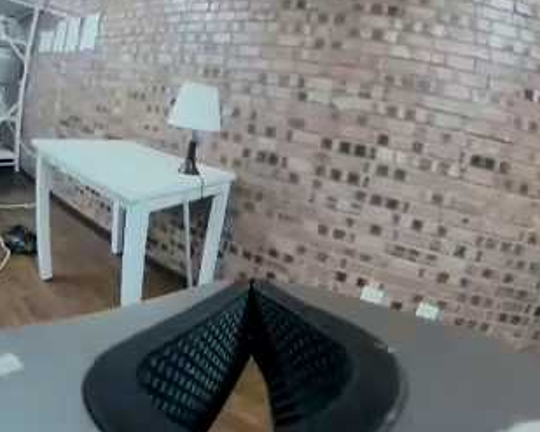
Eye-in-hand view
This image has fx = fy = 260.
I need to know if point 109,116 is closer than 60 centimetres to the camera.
no
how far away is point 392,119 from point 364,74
I'd say 22.1 centimetres.
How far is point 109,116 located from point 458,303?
Straight line: 223.5 centimetres.
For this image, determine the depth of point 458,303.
Looks like 104.6 centimetres.
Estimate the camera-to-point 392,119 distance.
It's about 96.2 centimetres away.
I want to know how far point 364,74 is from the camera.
Somewhere near 94.6 centimetres.
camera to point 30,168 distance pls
Looks like 211.3 centimetres.
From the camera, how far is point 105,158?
About 101.8 centimetres.
